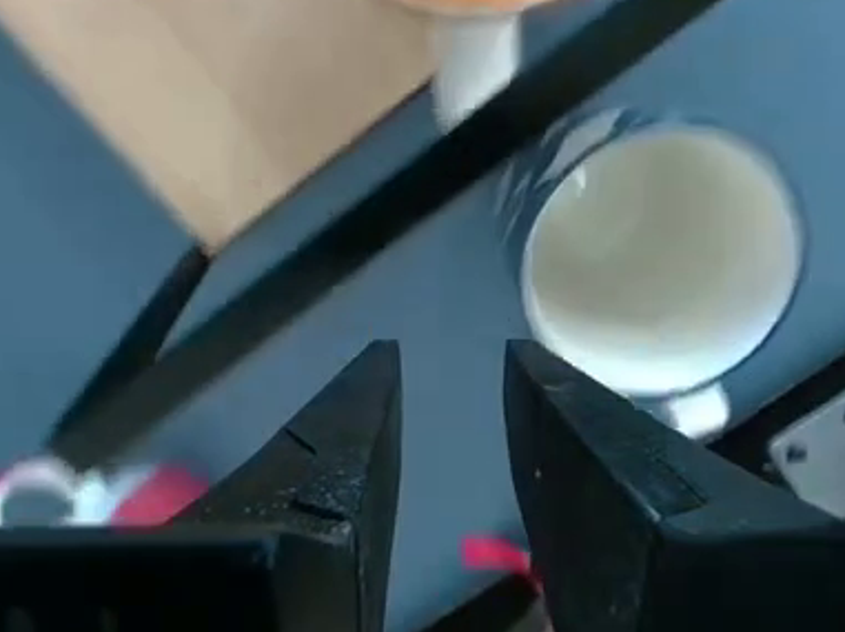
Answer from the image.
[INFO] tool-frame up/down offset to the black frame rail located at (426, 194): down: 0.03 m
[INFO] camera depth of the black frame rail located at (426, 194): 0.32 m
